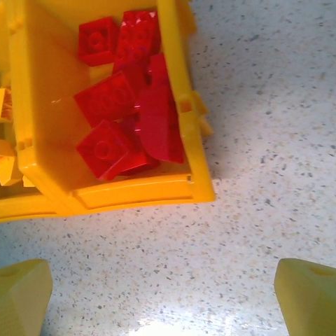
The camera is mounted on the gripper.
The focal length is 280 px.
How far should the end effector advance along its axis to be level with the glossy yellow plastic bin at (144,193)? 102 millimetres
Left or right: where is the glossy yellow plastic bin at (144,193) relative to the jaws? left
